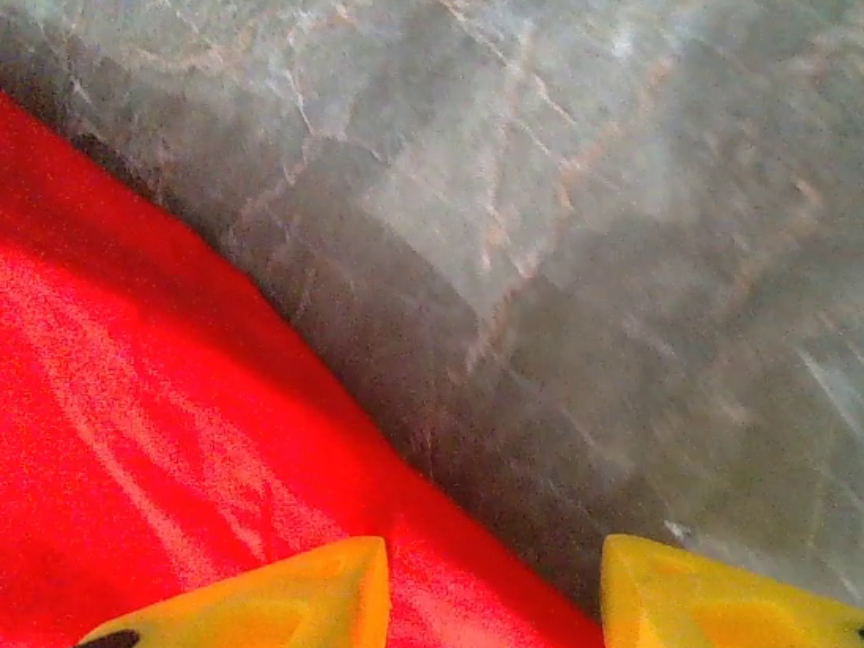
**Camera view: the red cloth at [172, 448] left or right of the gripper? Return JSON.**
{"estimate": "left"}

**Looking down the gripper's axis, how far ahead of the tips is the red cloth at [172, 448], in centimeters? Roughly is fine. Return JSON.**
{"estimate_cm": 3}

